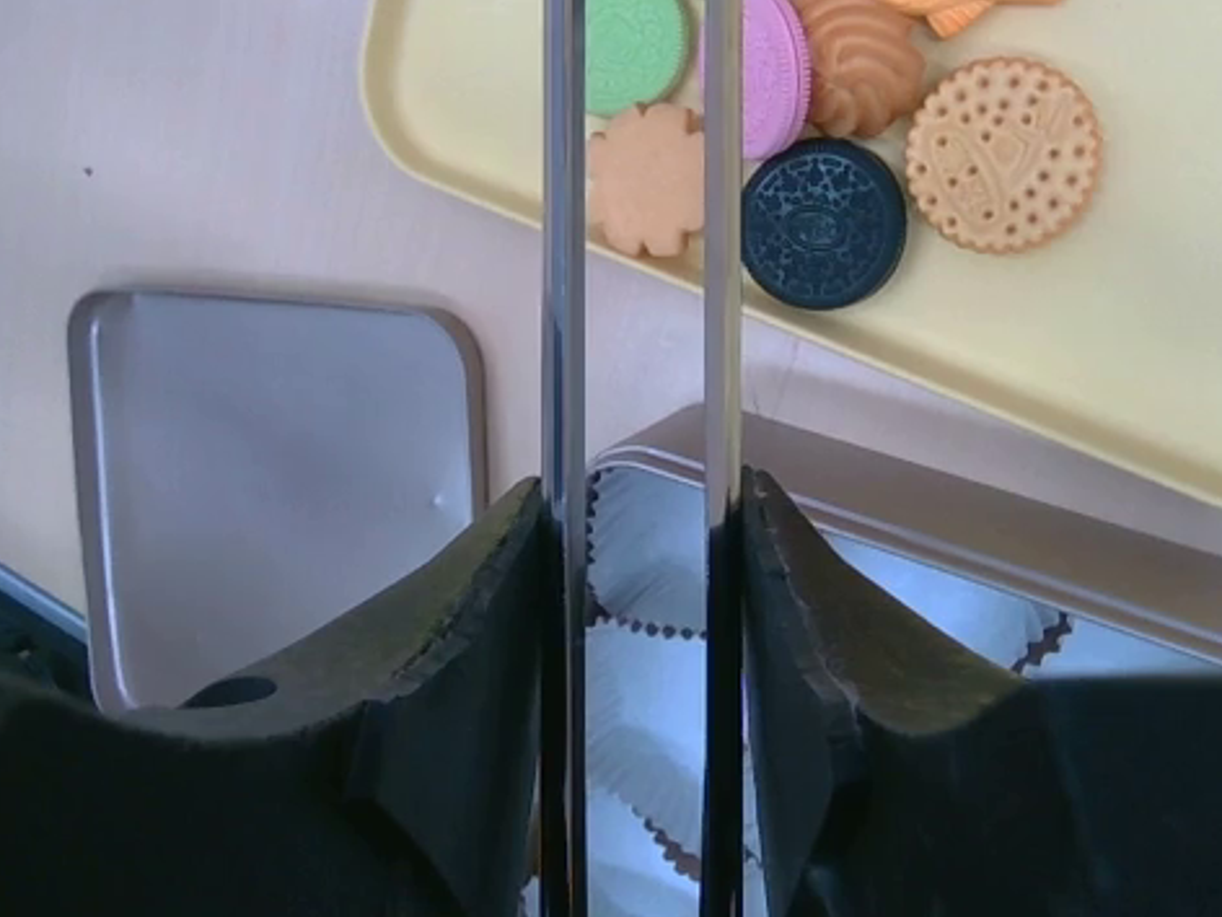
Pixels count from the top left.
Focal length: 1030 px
The width across the cookie at 1003,151 works out to 0.05m.
Relative to the camera, the cookie at 1003,151 sits at a depth of 0.26m.
